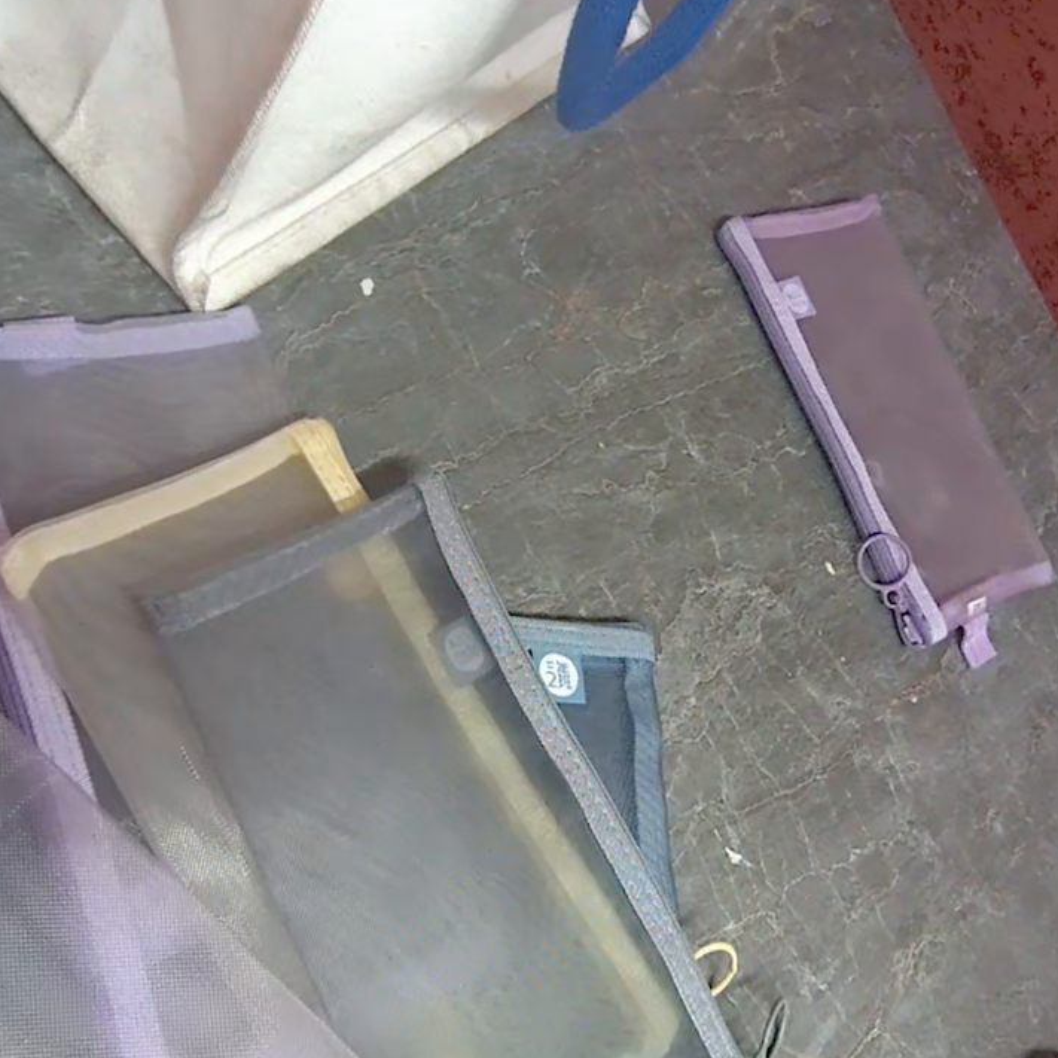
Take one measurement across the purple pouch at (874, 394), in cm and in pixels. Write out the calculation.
Actual span ≈ 22.9 cm
Opposite edges: (791, 211), (993, 655)
Apparent span = √((993 - 791)² + (655 - 211)²) = 488 px
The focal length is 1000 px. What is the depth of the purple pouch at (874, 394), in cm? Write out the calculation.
Distance = focal length × actual span / apparent span = 1000 × 22.9 / 488 = 46.9 cm
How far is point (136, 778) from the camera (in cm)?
27.3
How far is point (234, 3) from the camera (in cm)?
28.9
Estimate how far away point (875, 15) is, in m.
0.650
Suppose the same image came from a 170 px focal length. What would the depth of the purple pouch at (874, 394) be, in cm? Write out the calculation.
Distance = focal length × actual span / apparent span = 170 × 22.9 / 488 = 8.0 cm
